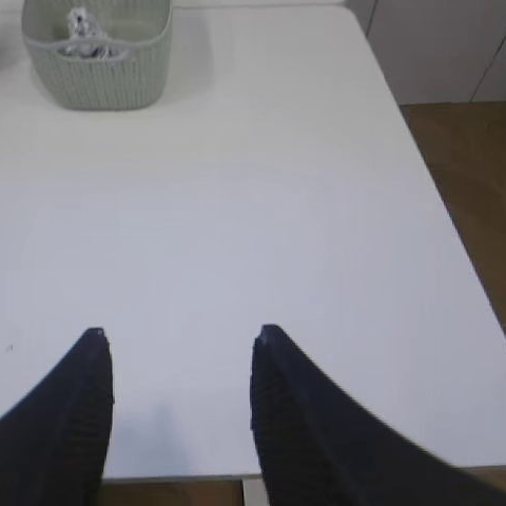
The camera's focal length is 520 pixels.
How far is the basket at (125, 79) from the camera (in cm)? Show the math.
Actual size ≈ 13.6 cm
Opposite edges: (31, 54), (168, 54)
Apparent size = 168 − 31 = 137 px
Depth = focal length × actual size / apparent size = 520 × 13.6 / 137 = 51.6 cm
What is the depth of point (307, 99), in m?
0.589
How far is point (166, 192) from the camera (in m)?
0.504
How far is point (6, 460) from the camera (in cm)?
6.9
